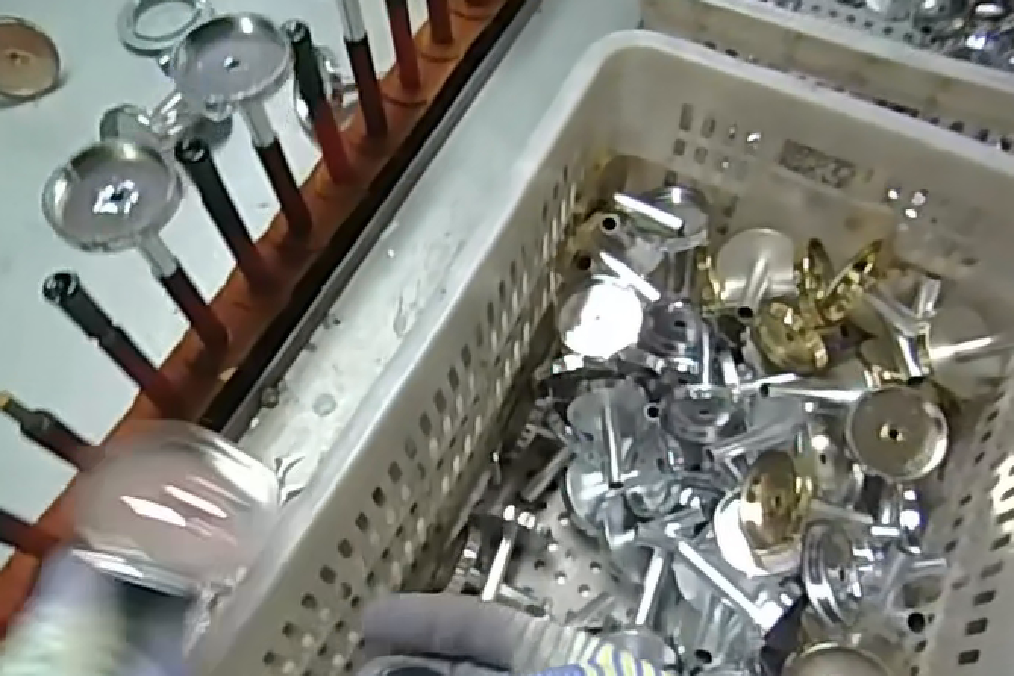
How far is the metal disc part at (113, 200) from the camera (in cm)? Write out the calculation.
Edge pixels: (42, 198), (183, 198)
Physical size ≈ 7.7 cm
Size in the image = 183 - 42 = 141 px
Focal length ≈ 880 px
Depth = focal length * physical size / size in the image = 880 * 7.7 / 141 = 48.1 cm
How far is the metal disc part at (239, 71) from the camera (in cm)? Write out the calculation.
Edge pixels: (254, 14), (254, 145)
Physical size ≈ 7.8 cm
Size in the image = 145 - 14 = 131 px
Depth = focal length * physical size / size in the image = 880 * 7.8 / 131 = 52.4 cm
